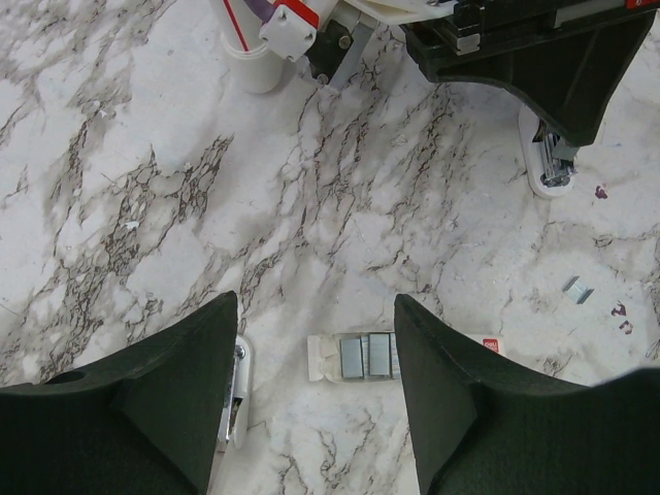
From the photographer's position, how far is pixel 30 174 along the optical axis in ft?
0.93

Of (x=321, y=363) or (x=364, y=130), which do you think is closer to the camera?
(x=321, y=363)

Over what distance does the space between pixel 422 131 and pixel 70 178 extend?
0.818 feet

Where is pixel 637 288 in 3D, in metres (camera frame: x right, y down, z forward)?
(0.200, 0.024, 0.263)

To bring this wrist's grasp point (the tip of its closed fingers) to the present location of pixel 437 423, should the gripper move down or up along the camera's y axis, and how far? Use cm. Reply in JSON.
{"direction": "down", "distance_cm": 1.8}

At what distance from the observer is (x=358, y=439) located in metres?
0.25

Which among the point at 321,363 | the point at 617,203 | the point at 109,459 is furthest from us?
the point at 617,203

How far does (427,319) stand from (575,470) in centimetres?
7.1

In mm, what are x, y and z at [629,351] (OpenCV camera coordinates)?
(191, 64, 258)

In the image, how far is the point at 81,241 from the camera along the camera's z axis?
0.28m

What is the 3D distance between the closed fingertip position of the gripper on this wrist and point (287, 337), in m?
0.12

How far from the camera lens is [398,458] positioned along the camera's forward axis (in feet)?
0.82

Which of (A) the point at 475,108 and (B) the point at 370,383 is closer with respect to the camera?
(B) the point at 370,383

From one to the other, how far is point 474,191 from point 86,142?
0.904 ft

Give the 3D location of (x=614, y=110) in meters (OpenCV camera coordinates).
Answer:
(0.197, -0.100, 0.281)

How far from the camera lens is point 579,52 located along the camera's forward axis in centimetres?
18.8

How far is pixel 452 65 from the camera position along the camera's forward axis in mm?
181

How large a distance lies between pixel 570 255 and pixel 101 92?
34.8cm

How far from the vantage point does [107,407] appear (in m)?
0.06

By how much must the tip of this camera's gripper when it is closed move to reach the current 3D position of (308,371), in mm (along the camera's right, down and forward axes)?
(-9, 58, 111)

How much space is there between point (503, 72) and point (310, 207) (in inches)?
5.50

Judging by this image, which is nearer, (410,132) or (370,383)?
(370,383)

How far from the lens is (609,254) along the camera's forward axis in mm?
267

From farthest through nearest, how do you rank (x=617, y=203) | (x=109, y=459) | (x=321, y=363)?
(x=617, y=203), (x=321, y=363), (x=109, y=459)

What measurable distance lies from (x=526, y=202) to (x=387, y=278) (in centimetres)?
10.9

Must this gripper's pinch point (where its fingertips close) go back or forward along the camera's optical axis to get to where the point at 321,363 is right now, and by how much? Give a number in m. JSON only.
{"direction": "forward", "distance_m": 0.102}

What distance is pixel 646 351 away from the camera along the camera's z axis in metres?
0.26
